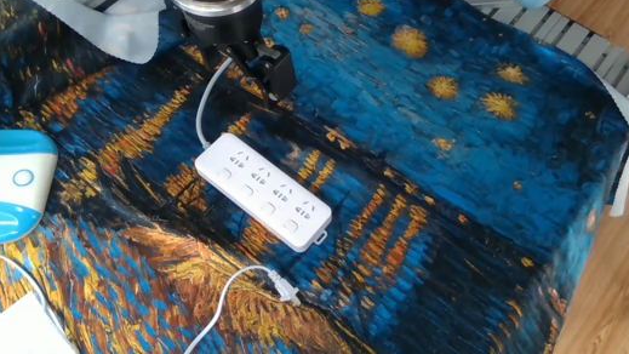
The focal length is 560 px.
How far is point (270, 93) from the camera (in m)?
0.60
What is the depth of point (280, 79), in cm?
55.9
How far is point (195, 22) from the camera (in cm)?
51.4
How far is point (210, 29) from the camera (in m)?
0.51
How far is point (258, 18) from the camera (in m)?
0.53
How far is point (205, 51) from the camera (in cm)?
62.8
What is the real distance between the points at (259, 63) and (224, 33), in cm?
7.0
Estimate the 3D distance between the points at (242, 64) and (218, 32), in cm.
5.7
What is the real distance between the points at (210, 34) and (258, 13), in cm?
4.9
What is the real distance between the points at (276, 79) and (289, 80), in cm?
2.9
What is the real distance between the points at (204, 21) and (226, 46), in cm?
5.3
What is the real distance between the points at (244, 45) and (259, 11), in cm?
3.7
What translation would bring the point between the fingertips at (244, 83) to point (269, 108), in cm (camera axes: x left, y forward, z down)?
-3.3, -2.3, 3.1
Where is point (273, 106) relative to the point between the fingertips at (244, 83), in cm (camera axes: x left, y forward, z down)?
-3.7, -2.8, 2.8
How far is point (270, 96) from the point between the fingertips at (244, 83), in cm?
5.9
